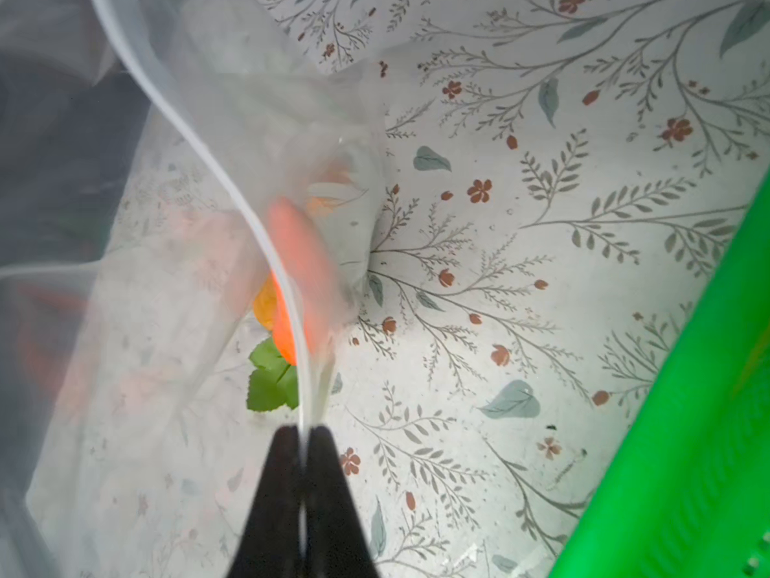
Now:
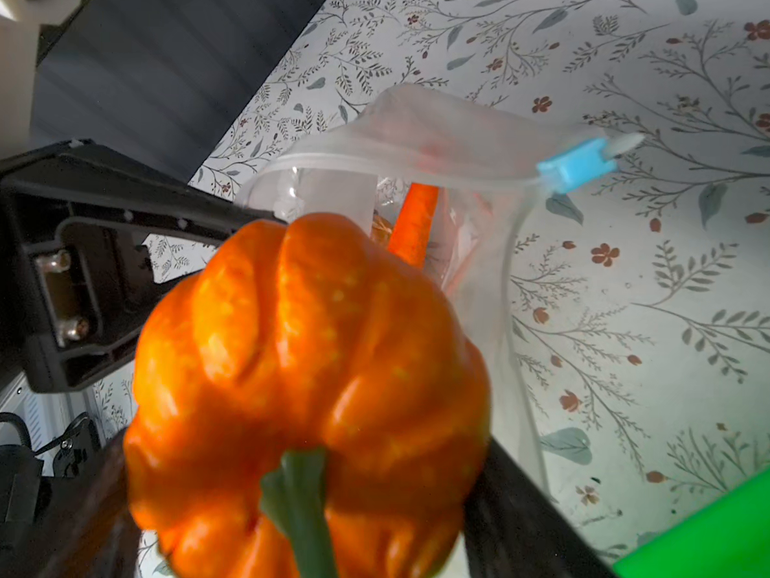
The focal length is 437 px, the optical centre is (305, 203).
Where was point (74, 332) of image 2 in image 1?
moved
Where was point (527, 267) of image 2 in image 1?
[418, 235]
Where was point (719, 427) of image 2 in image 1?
[636, 318]
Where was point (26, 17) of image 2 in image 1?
moved
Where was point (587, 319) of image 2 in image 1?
[486, 262]
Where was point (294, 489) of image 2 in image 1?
moved
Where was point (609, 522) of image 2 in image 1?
[578, 467]
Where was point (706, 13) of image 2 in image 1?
out of view
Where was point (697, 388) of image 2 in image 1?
[603, 287]
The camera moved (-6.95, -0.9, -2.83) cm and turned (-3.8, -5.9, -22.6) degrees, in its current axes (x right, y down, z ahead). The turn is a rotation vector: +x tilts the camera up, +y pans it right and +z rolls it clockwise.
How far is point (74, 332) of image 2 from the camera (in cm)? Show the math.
Match in image 1: it moved, so can't triangulate
Depth by eye ≈ 12.9 cm
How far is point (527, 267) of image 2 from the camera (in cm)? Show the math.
Match in image 1: (418, 235)
Lens distortion: small
With the camera's turn undone = (418, 235) rotated by (3.8, 5.9, 22.6) degrees = (449, 258)
Disparity in x = 449 − 527 = -78 px
Pixels from centre = 449 − 305 = 144 px
Depth = (focal length × move right − pixels from centre × move ahead) ÷ disparity = (437 × (-6.95) − 144 × (-2.83)) ÷ (-78) = (-3037.15 − (-407.52)) ÷ (-78) = -2629.63 ÷ (-78) = 33.7 cm
